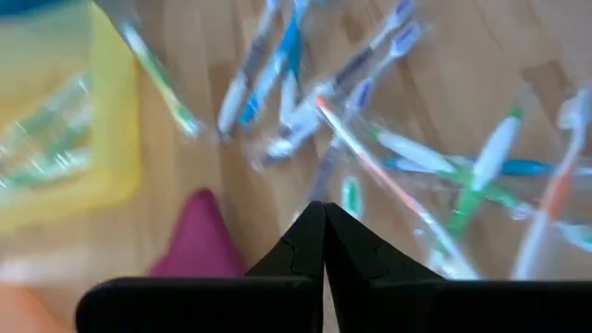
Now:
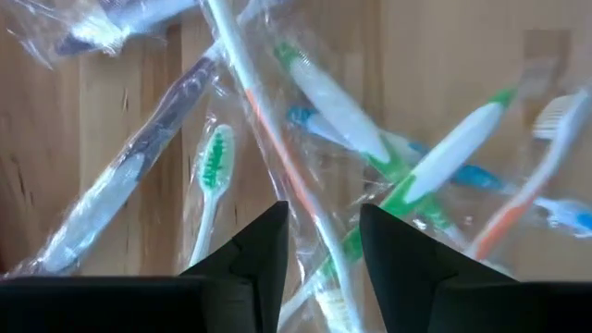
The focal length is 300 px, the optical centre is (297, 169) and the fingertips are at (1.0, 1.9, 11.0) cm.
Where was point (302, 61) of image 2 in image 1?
[383, 132]
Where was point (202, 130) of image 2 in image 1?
[340, 186]
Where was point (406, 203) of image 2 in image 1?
[476, 192]
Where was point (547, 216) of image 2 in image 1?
[590, 178]
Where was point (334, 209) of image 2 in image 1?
[432, 208]
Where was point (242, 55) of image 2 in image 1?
[351, 138]
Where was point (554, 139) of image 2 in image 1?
[573, 127]
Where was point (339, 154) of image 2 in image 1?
[423, 177]
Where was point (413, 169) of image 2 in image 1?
[472, 170]
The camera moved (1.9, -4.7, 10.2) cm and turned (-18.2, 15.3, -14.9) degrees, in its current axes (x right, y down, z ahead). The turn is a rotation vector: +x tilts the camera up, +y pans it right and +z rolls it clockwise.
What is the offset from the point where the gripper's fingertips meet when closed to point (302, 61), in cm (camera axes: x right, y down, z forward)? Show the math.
Match in image 1: (383, 132)
Lens distortion: small
Corrected for the turn = (383, 132) rotated by (18.2, -15.3, 14.9) degrees = (324, 47)
Disparity in x = 324 − 302 = 22 px
Pixels from centre = 324 − 297 = 27 px
Depth = (focal length × move right − pixels from centre × move ahead) ÷ disparity = (300 × 1.9 − 27 × 10.2) ÷ 22 = (570 − 275.4) ÷ 22 = 294.6 ÷ 22 = 13.4 cm
Right of the camera = (x − centre x) × depth ÷ focal length = (302 − 297) × 13.4 ÷ 300 = 0.2 cm
Down from the camera = (y − centre y) × depth ÷ focal length = (61 − 169) × 13.4 ÷ 300 = -4.8 cm
Offset = (right, down, depth) − fingertips = (0.2, -4.8, 13.4) − (1.0, 1.9, 11.0) = (-0.8, -6.7, 2.4) cm
Between the fingers? no
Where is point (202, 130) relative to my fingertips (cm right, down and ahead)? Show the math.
Match in image 1: (340, 186)
Lens distortion: small
Corrected for the turn = (340, 186) rotated by (18.2, -15.3, 14.9) degrees = (267, 90)
Disparity in x = 267 − 202 = 65 px
Pixels from centre = 267 − 297 = -30 px
Depth = (focal length × move right − pixels from centre × move ahead) ÷ disparity = (300 × 1.9 − (-30) × 10.2) ÷ 65 = (570 − (-306)) ÷ 65 = 876 ÷ 65 = 13.5 cm
Right of the camera = (x − centre x) × depth ÷ focal length = (202 − 297) × 13.5 ÷ 300 = -4.3 cm
Down from the camera = (y − centre y) × depth ÷ focal length = (130 − 169) × 13.5 ÷ 300 = -1.8 cm
Offset = (right, down, depth) − fingertips = (-4.3, -1.8, 13.5) − (1.0, 1.9, 11.0) = (-5.3, -3.7, 2.5) cm
Between the fingers? no
